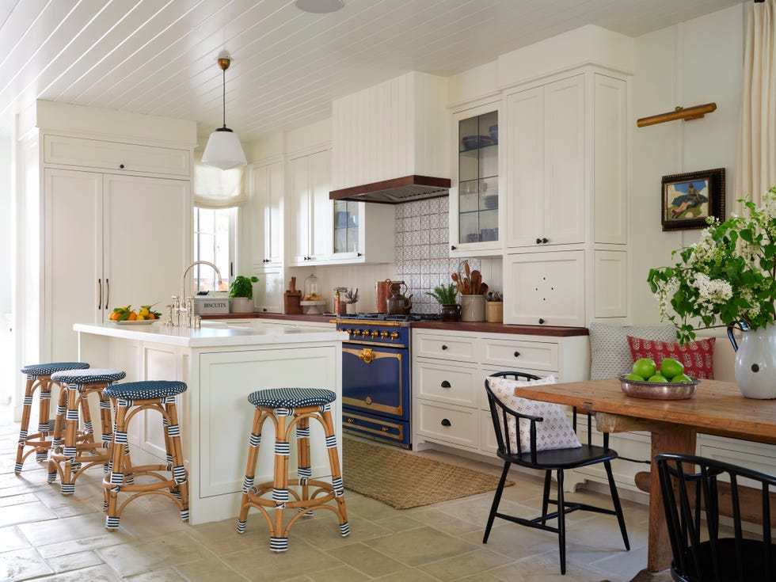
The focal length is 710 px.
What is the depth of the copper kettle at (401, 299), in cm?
551.2
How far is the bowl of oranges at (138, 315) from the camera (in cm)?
494.9
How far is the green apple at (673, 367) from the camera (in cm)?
246.7
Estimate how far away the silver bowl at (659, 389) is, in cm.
240.6
